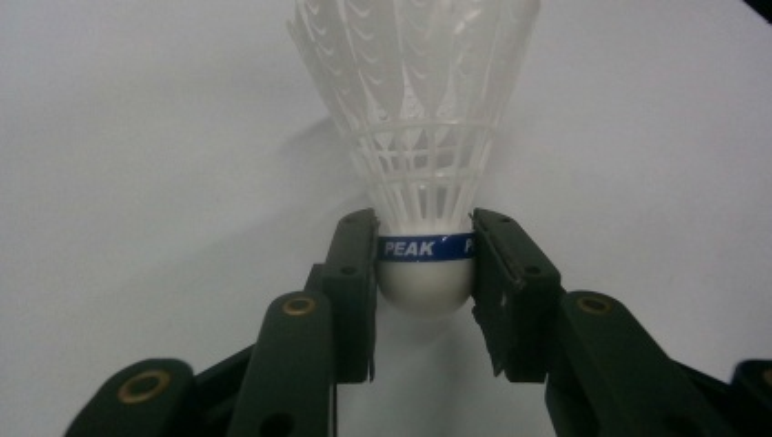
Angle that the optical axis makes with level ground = 64°
